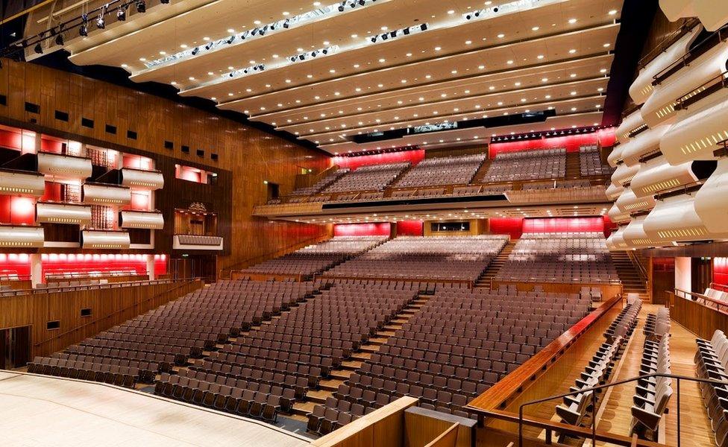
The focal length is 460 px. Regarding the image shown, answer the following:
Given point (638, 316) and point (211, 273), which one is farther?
point (211, 273)

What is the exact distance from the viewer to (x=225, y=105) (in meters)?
16.5

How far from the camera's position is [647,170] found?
712 centimetres

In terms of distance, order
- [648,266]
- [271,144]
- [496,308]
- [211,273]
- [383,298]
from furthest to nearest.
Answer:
[271,144]
[211,273]
[648,266]
[383,298]
[496,308]

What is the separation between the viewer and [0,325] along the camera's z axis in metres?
9.80

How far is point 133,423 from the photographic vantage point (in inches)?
207

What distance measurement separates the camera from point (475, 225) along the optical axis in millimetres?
20312

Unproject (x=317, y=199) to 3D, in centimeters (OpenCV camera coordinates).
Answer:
(-188, -98, 1867)

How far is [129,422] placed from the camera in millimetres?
5316

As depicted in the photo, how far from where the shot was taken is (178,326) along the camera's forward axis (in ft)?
34.4

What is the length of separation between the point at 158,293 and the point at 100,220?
113 inches

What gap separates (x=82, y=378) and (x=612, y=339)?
8.66m

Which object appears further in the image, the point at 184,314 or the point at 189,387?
the point at 184,314

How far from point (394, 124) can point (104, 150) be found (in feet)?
34.9

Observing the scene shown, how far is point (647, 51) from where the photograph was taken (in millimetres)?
11359

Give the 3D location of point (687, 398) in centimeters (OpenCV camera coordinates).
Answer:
(338, 183, 484)

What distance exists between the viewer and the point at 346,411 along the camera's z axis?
5672 millimetres

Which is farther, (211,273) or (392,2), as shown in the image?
(211,273)

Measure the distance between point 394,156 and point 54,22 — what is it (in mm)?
15929

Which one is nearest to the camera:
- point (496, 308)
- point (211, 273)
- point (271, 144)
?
point (496, 308)

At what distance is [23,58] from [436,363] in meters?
12.6

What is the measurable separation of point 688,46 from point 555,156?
1388 cm

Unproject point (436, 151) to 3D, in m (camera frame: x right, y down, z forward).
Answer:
(3.58, -3.54, 22.81)
